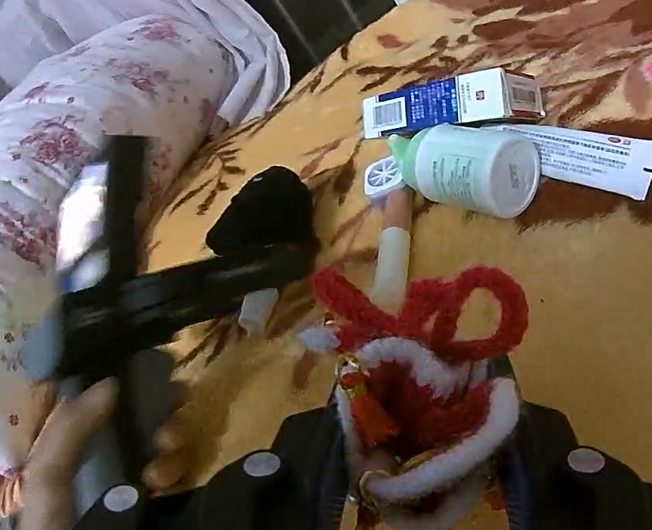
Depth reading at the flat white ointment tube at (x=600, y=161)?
Approx. 219 mm
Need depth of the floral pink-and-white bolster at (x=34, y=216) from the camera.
Approx. 430 mm
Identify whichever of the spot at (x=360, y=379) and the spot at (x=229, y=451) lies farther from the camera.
The spot at (x=229, y=451)
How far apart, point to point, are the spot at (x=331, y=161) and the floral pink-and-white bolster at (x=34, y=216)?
Approx. 316 mm
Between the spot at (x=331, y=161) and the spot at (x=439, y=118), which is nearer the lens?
The spot at (x=439, y=118)
